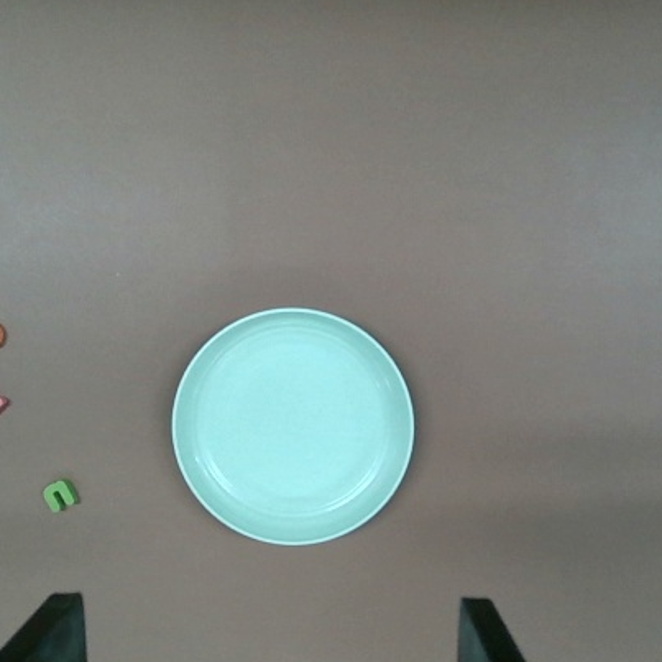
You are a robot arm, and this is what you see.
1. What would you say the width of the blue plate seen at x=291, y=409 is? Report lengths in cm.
19.8 centimeters
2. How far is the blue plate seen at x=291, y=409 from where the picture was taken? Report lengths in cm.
54.0 centimeters
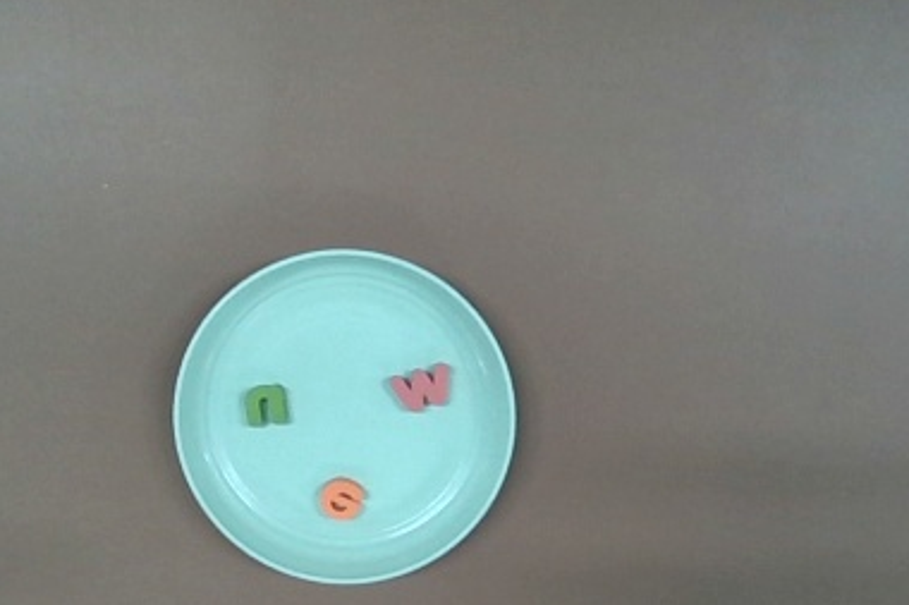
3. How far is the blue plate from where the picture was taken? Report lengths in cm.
55.7 centimeters
